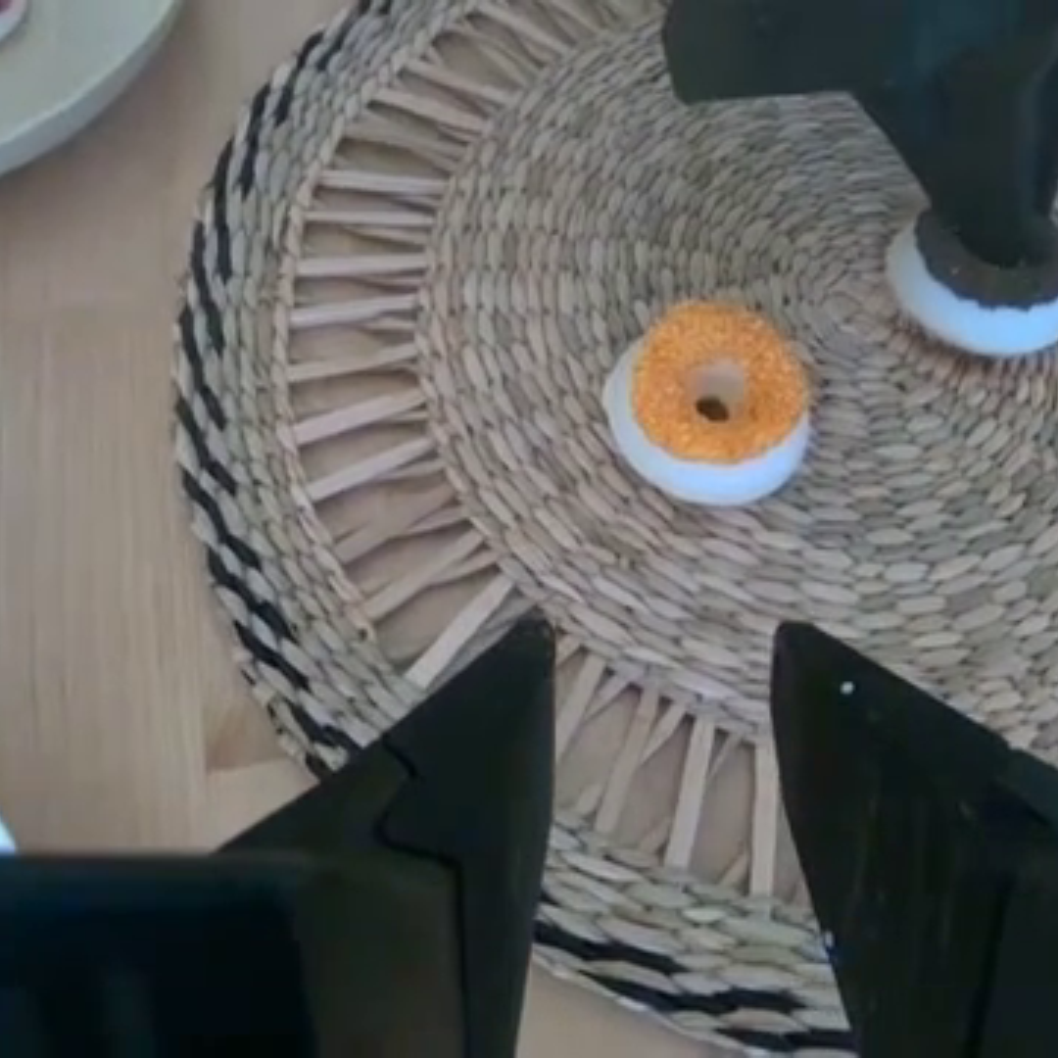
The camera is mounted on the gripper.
How wide is the orange donut at pixel (718, 380) where the fingers would close on it in mm? Digits only.
=> 41
